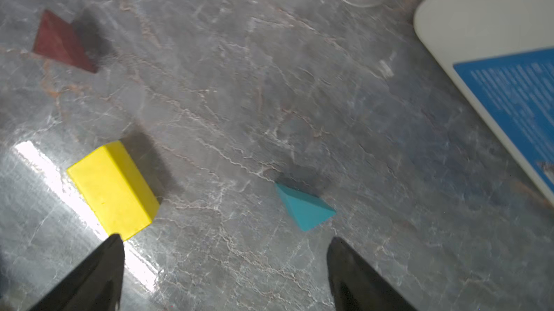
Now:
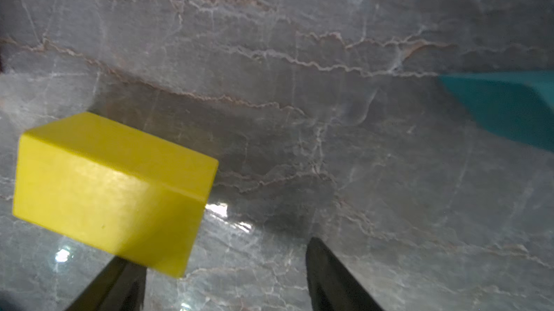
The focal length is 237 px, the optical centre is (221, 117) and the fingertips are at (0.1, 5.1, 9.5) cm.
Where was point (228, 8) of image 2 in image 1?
[202, 122]
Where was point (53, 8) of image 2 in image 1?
[122, 86]
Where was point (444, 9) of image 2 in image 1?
[282, 157]
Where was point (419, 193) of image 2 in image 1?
[257, 234]
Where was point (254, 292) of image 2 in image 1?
[162, 270]
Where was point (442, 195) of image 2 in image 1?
[266, 238]
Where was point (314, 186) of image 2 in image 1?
[212, 216]
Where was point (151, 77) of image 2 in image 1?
[155, 135]
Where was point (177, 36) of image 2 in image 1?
[175, 123]
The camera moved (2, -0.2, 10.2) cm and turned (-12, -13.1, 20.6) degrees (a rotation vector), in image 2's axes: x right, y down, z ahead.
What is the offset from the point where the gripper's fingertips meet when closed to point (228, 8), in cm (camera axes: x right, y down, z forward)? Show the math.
Same point in image 1: (202, 122)
Lens distortion: small, but non-square pixels can throw off triangulation
Depth by eye ≈ 8.6 cm
Right of the camera ≈ 0.3 cm
Down from the camera ≈ -3.6 cm
Offset = (right, down, depth) − fingertips = (0.3, -3.6, 8.6) − (0.1, 5.1, 9.5) = (0.2, -8.7, -0.9) cm
Between the fingers? no
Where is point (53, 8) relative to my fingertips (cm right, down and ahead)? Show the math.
Same point in image 1: (122, 86)
Lens distortion: small
Without the rotation = (122, 86) rotated by (12, 13.1, -20.6) degrees = (165, 65)
Shift in x = 165 − 53 = 112 px
Pixels from centre = 165 − 221 = -56 px
Depth = (focal length × move right − pixels from centre × move ahead) / shift = (237 × 2 − (-56) × 10.2) / 112 = (474 − (-571.2)) / 112 = 1045.2 / 112 = 9.3 cm
Right of the camera ≈ -6.6 cm
Down from the camera ≈ -4.0 cm
Offset = (right, down, depth) − fingertips = (-6.6, -4.0, 9.3) − (0.1, 5.1, 9.5) = (-6.7, -9.1, -0.2) cm
Between the fingers? no
